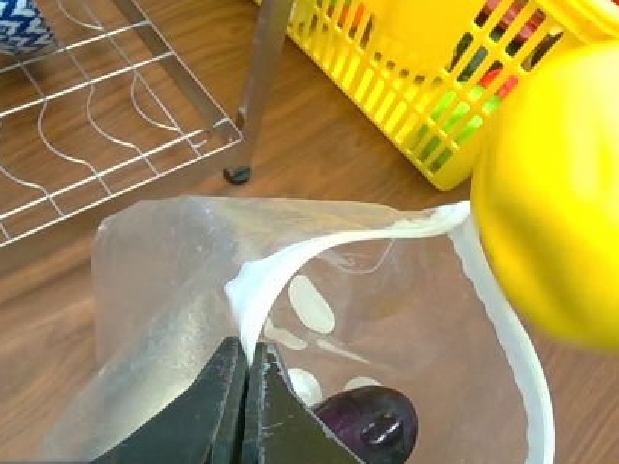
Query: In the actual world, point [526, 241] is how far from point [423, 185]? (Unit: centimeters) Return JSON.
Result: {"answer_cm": 43.7}
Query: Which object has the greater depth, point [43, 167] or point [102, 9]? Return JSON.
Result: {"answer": "point [102, 9]"}
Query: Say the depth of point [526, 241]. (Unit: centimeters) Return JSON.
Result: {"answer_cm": 13.6}
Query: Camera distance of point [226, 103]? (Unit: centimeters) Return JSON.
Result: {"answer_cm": 55.3}
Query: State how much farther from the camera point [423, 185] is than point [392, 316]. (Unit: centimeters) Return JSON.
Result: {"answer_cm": 29.5}
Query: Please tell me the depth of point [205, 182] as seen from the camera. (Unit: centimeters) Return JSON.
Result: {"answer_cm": 50.6}
